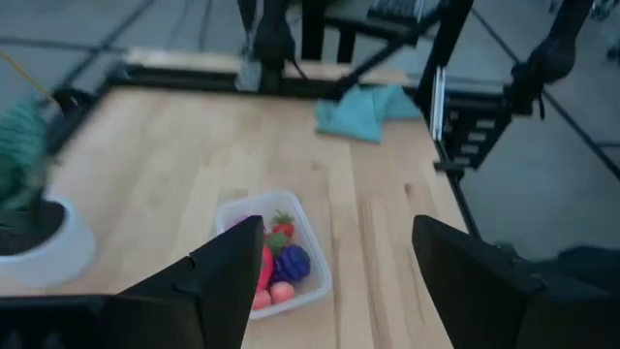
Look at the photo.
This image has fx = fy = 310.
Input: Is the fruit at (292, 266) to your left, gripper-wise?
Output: yes
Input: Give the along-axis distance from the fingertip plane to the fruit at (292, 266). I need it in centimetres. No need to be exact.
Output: 25 cm from the fingertips.
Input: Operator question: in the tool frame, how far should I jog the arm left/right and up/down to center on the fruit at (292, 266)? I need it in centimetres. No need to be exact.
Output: It's 4 cm to the left and 19 cm down.
